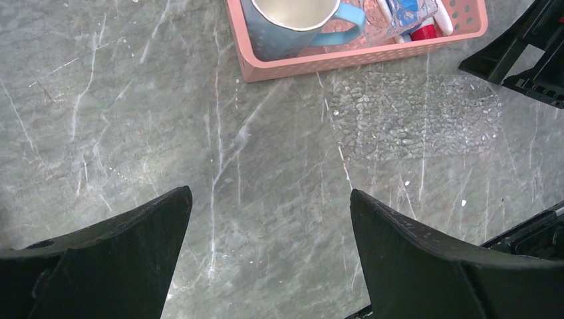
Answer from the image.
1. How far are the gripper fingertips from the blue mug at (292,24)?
Roughly 0.160 m.
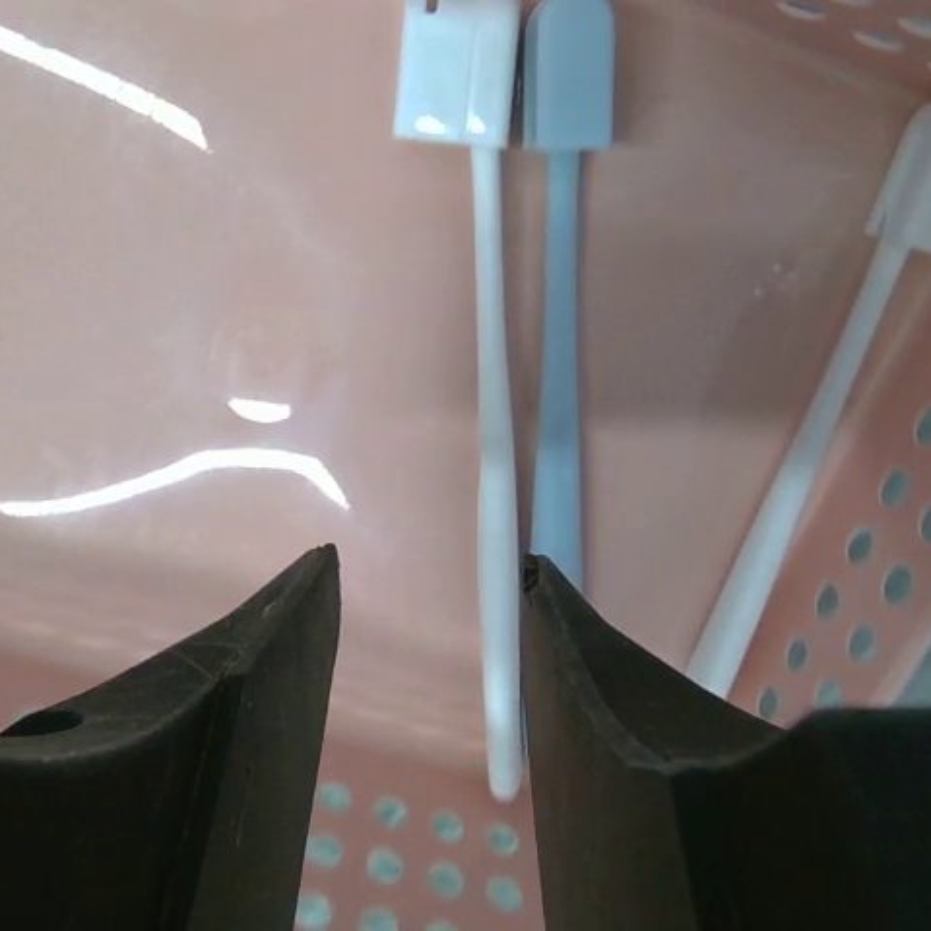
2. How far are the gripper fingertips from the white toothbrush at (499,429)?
Roughly 0.050 m.
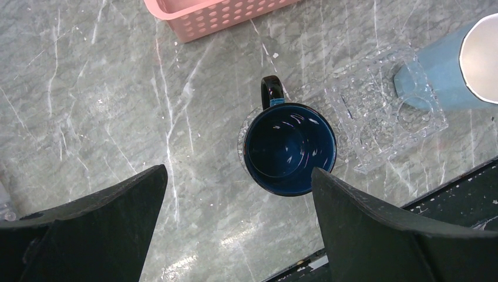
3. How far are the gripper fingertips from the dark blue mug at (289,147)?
Roughly 0.177 m.
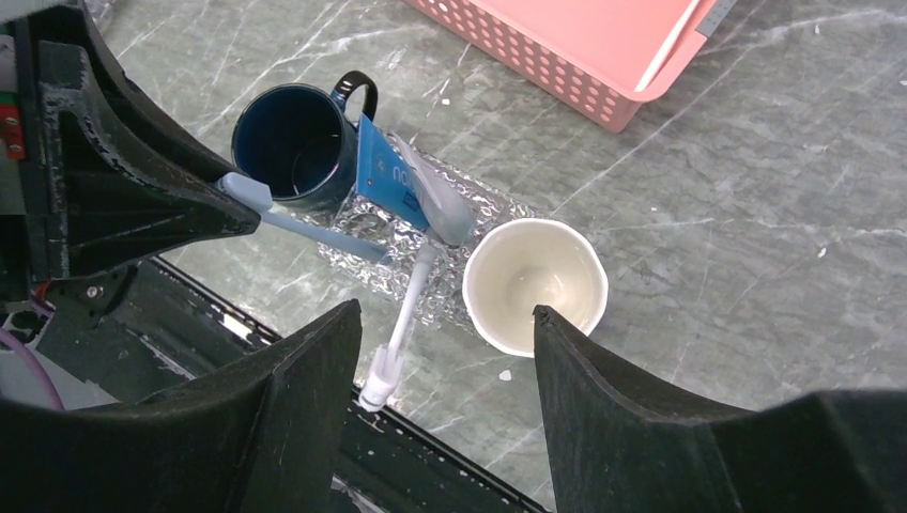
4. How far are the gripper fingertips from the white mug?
Roughly 0.193 m.
